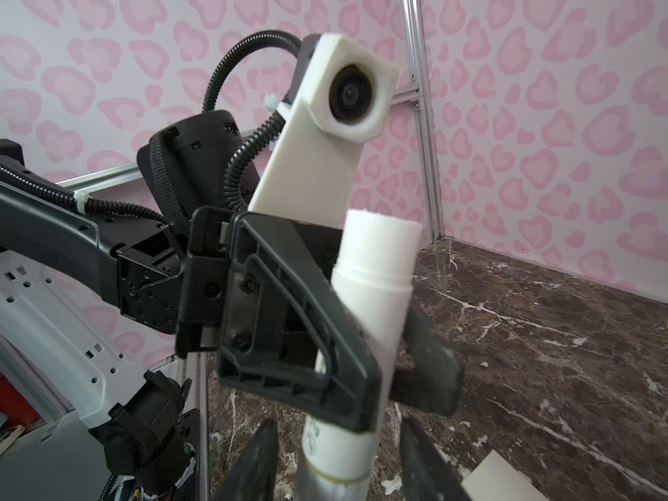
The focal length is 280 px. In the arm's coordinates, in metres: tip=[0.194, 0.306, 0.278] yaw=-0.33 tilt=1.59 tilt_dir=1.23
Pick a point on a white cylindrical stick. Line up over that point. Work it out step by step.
White cylindrical stick: at (376, 269)
Spot straight below the gripper: (333, 411)
Offset right in the picture: about 0.024 m
Offset up in the picture: about 0.006 m
Picture right, in the arm's axes = (cos(yaw), sin(yaw)) = (cos(-0.33), sin(-0.33)) = (0.946, -0.324)
Picture up, in the arm's axes = (-sin(yaw), cos(yaw)) = (0.324, 0.946)
Move = offset right * picture right + offset up * picture up = 0.024 * (0.946, -0.324) + 0.006 * (0.324, 0.946) = (0.025, -0.002) m
Goal = tip + move = (0.194, 0.306) + (0.025, -0.002) = (0.219, 0.304) m
Distance to move = sqrt(0.025^2 + (-0.002)^2) = 0.025 m
Already lined up (within 0.02 m)? 0.025 >= 0.02, so no
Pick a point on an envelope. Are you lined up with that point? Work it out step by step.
Envelope: at (498, 477)
Spot straight below the gripper: (333, 411)
Offset right in the picture: about 0.106 m
Offset up in the picture: about 0.107 m (measured in the arm's xy plane; from this camera angle, the point appears below the landing spot)
Picture right, in the arm's axes = (cos(yaw), sin(yaw)) = (cos(-0.33), sin(-0.33)) = (0.946, -0.324)
Picture up, in the arm's axes = (-sin(yaw), cos(yaw)) = (0.324, 0.946)
Move = offset right * picture right + offset up * picture up = 0.106 * (0.946, -0.324) + 0.107 * (0.324, 0.946) = (0.135, 0.067) m
Goal = tip + move = (0.194, 0.306) + (0.135, 0.067) = (0.329, 0.373) m
Distance to move = sqrt(0.135^2 + 0.067^2) = 0.151 m
Lined up (within 0.02 m)? 0.151 >= 0.02, so no
